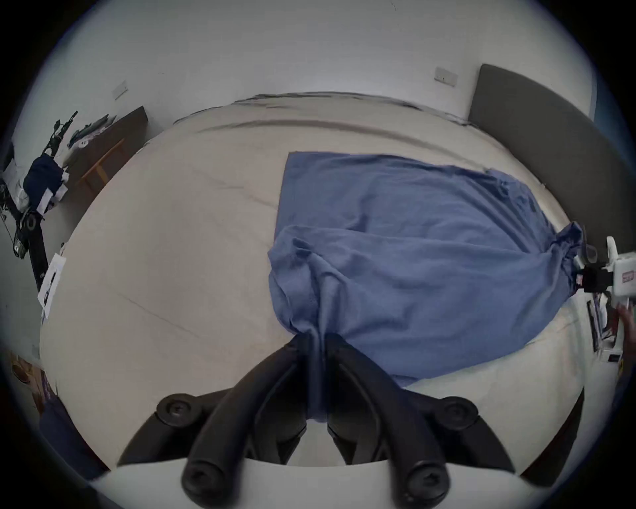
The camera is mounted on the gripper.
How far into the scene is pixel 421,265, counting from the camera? Approx. 7.0 in
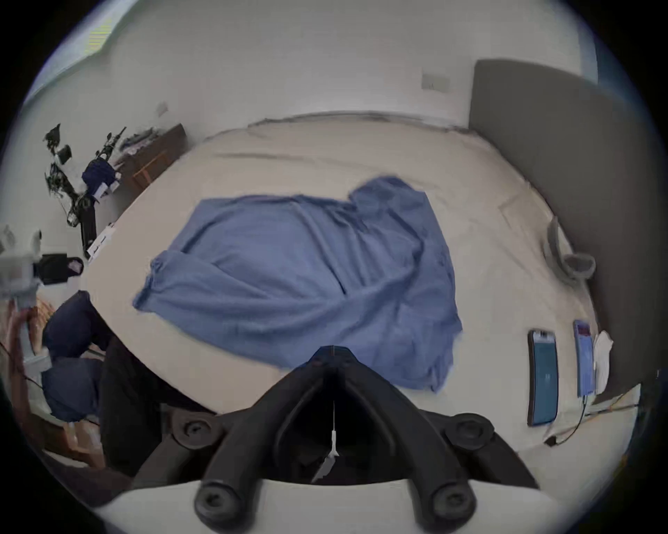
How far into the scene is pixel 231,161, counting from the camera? Approx. 28.1 in
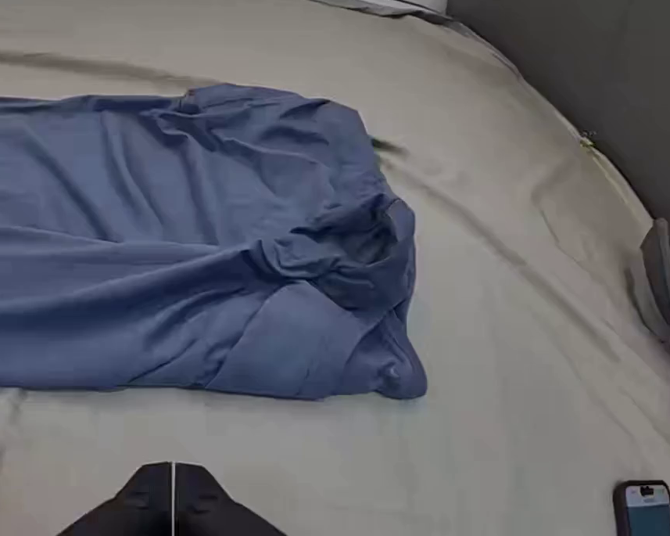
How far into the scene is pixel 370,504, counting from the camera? Approx. 9.0 in
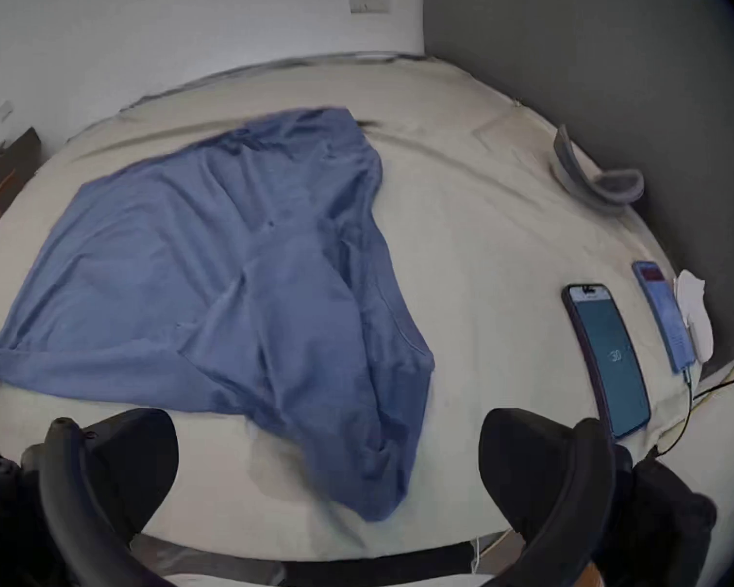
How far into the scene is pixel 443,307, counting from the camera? Approx. 9.1 in
